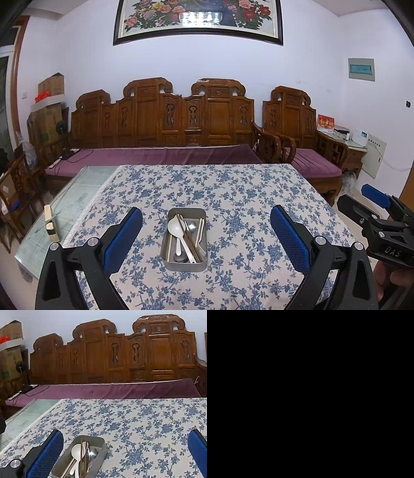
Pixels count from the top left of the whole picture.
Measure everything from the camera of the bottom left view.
**Question:** Depth-wise, which is further back, the spot at [63, 427] or the spot at [161, 370]?
**Answer:** The spot at [161, 370] is the more distant one.

**Question:** How far does the camera sit from the spot at [110, 318] (metres)? A rough figure will do.
**Answer:** Roughly 1.5 m.

**Question:** Assess if the spot at [112, 380] is at a larger distance from the camera than the spot at [201, 423].
**Answer:** Yes.

**Question:** What is the distance between the camera and the spot at [43, 383] (metres)? A rough figure will do.
**Answer:** Maybe 2.0 m.

**Question:** How far is the spot at [23, 384] from where the picture was taken (metres)? A rough figure will do.
**Answer:** It's 1.9 m away.

**Question:** how far apart the spot at [43, 383] and the spot at [161, 370]
In metres, please. A rough figure will do.
**Answer:** Somewhere around 1.5 m.

